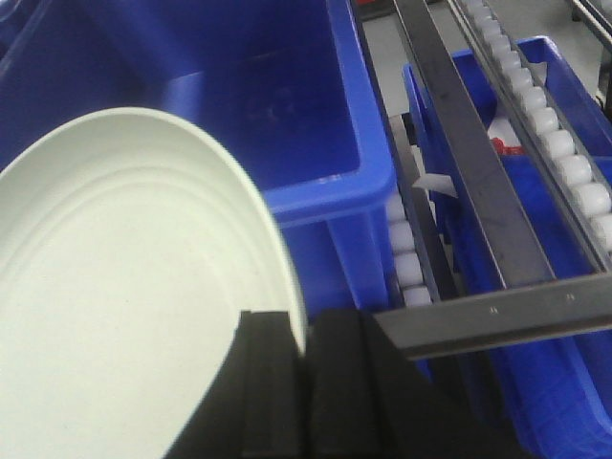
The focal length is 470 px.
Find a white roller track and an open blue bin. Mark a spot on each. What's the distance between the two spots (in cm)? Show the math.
White roller track: pixel (560, 142), depth ≈ 45.9 cm
Open blue bin: pixel (287, 116), depth ≈ 59.1 cm
Offset in the image plane ≈ 27.3 cm
Depth offset = 59.1 - 45.9 = 13.2 cm
Distance = sqrt(offset in the image plane^2 + depth offset^2) = sqrt(27.3^2 + 13.2^2) = 30.3 cm
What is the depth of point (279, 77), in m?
0.640
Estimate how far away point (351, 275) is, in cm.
32.8
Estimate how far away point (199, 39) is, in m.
0.650
